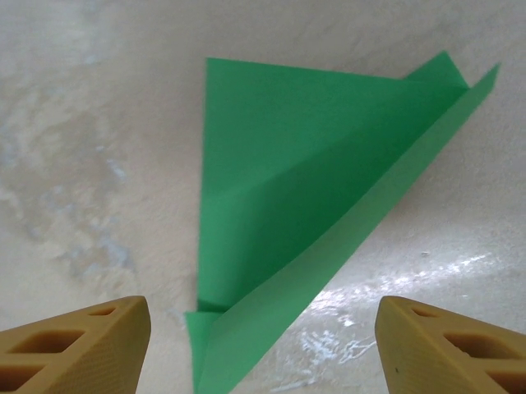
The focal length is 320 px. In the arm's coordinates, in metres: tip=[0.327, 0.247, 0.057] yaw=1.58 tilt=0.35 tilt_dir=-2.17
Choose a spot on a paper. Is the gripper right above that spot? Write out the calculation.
Paper: pixel (303, 205)
Spot straight below the gripper: (292, 253)
Gap right in the image: about 0.003 m
Gap up in the image: about 0.021 m
Image right, in the arm's axes = (cos(yaw), sin(yaw)) = (cos(1.58), sin(1.58)) = (-0.009, 1.000)
Image up, in the arm's axes = (-sin(yaw), cos(yaw)) = (-1.000, -0.009)
Move = gap right * image right + gap up * image up = 0.003 * (-0.009, 1.000) + 0.021 * (-1.000, -0.009) = (-0.021, 0.003) m
Goal = tip + move = (0.327, 0.247) + (-0.021, 0.003) = (0.306, 0.250) m
Length of the move = sqrt((-0.021)^2 + 0.003^2) = 0.021 m
Lined up (within 0.02 m)? 0.021 >= 0.02, so no
